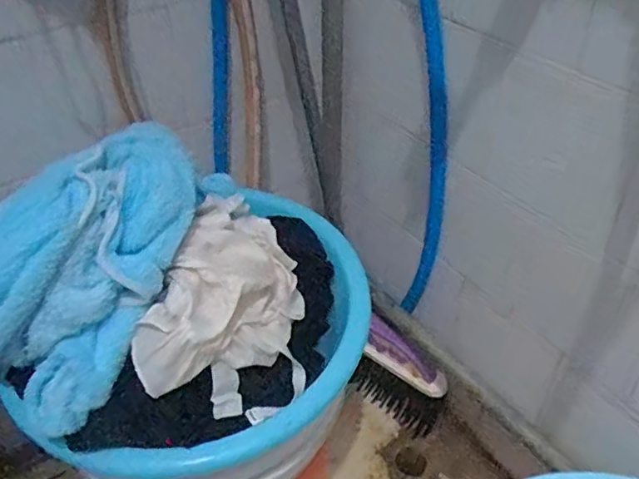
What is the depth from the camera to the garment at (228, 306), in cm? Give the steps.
Opposite edges: (217, 194), (217, 419)
Real span across the line of sight ≈ 19.9 cm
Span in the image = 419 − 194 = 225 px
Focal length ≈ 580 px
Depth = focal length × real span / span in the image = 580 × 19.9 / 225 = 51.3 cm
